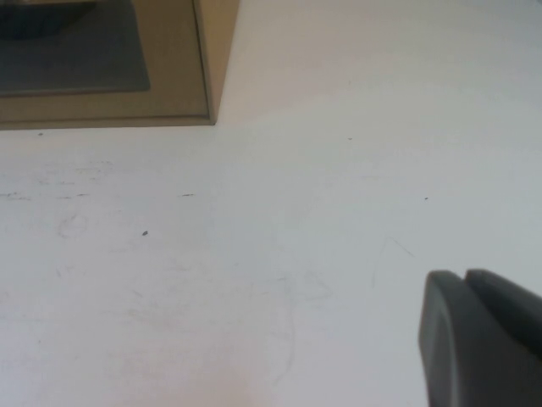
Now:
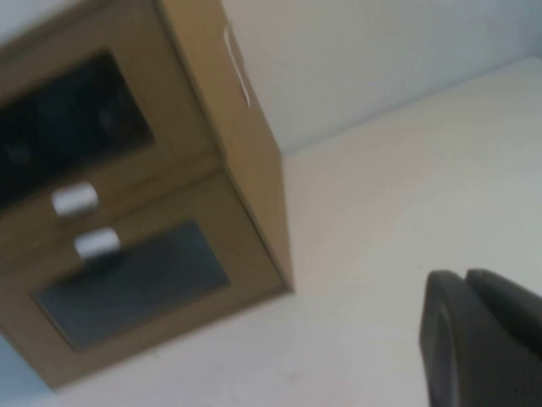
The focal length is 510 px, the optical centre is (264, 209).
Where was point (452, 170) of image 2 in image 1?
[412, 60]
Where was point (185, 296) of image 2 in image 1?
[95, 88]
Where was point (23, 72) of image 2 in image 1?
out of view
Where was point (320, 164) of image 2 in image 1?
[279, 12]
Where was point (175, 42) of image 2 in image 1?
out of view
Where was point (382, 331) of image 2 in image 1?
[296, 185]
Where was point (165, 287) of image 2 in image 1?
[74, 69]
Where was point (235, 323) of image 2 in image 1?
[143, 137]
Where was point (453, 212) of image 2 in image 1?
[400, 98]
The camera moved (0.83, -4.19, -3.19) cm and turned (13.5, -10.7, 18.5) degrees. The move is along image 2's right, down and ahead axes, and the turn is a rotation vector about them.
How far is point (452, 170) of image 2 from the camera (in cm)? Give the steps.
Same point in image 1: (412, 60)
Lens distortion: small
Without the rotation = (412, 60) rotated by (-13.5, 10.7, -18.5) degrees = (472, 123)
Parallax in y = 123 - 170 = -47 px
Pixels from centre = 123 - 209 = -86 px
Depth = (focal length × move down - pixels from centre × move ahead) / parallax = (510 × (-4.19) - (-86) × (-3.19)) / (-47) = (-2136.9 - 274.34) / (-47) = -2411.24 / (-47) = 51.3 cm
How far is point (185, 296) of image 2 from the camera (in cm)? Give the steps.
Same point in image 1: (95, 88)
Lens distortion: small
Without the rotation = (95, 88) rotated by (-13.5, 10.7, -18.5) degrees = (188, 252)
Parallax in y = 252 - 296 = -44 px
Pixels from centre = 252 - 209 = 43 px
Depth = (focal length × move down - pixels from centre × move ahead) / parallax = (510 × (-4.19) - 43 × (-3.19)) / (-44) = (-2136.9 - (-137.17)) / (-44) = -1999.73 / (-44) = 45.4 cm
